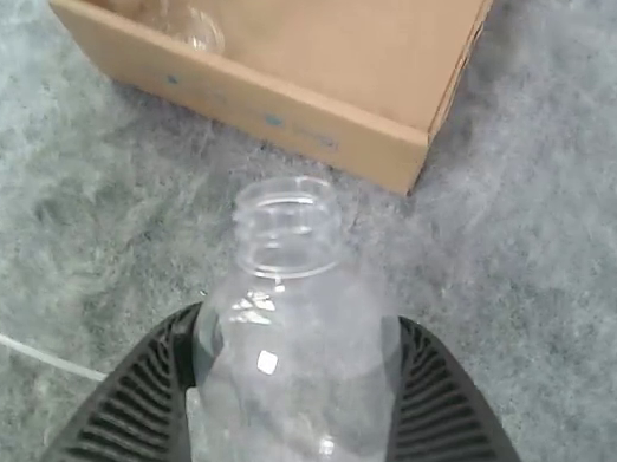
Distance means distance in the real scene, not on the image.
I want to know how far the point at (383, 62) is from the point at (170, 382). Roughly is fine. 21 cm or so.
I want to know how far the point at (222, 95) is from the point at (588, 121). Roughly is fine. 17 cm or so.
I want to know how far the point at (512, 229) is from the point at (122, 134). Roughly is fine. 19 cm or so.
